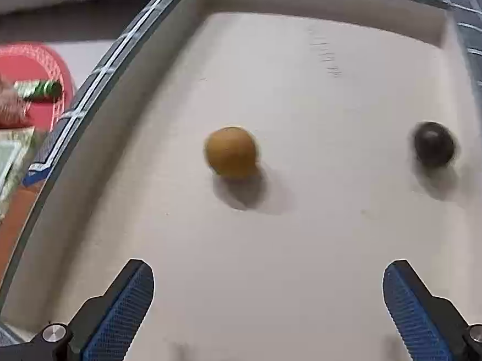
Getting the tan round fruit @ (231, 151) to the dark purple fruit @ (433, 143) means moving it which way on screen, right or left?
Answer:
right
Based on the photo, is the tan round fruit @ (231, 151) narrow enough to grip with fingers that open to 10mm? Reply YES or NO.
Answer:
NO
